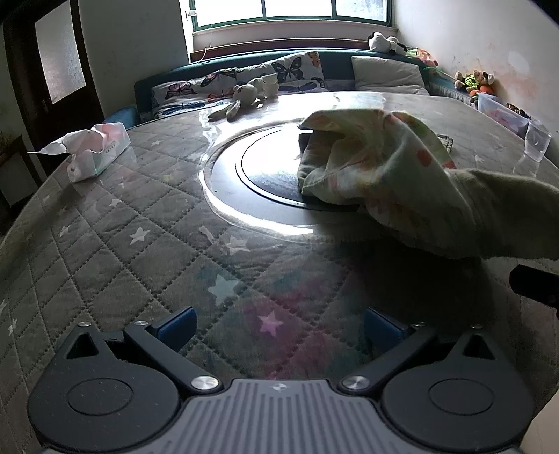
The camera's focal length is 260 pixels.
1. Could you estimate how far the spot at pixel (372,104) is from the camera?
49 centimetres
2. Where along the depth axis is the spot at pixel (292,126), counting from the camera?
41 centimetres
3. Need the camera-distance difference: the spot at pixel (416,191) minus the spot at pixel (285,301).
-5 centimetres
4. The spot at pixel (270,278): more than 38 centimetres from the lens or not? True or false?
false
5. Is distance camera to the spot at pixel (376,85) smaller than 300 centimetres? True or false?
true
